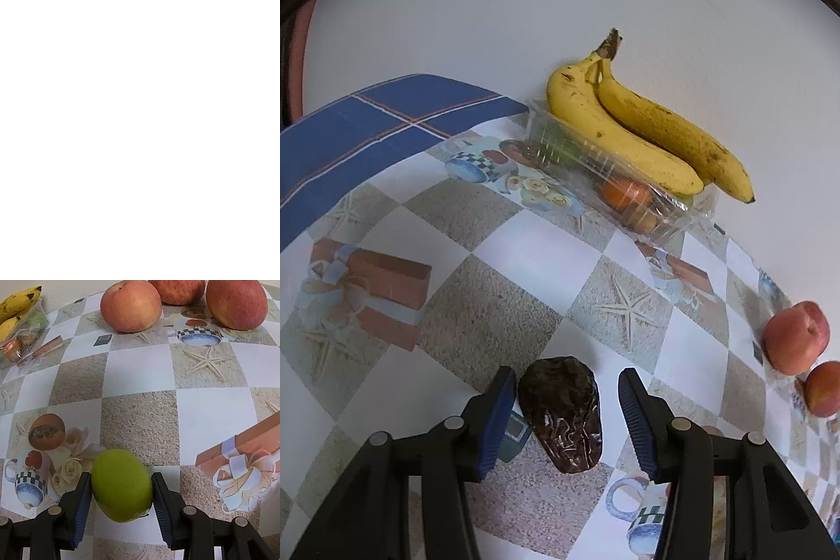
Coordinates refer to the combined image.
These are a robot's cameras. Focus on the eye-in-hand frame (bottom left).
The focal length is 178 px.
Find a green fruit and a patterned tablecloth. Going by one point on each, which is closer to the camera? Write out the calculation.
Green fruit: at (122, 484), depth: about 10.0 cm
Patterned tablecloth: at (141, 418), depth: about 14.7 cm
Depths: 10.0 < 14.7
Answer: green fruit
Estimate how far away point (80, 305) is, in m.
0.270
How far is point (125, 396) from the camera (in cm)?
15.8
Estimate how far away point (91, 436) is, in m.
0.159
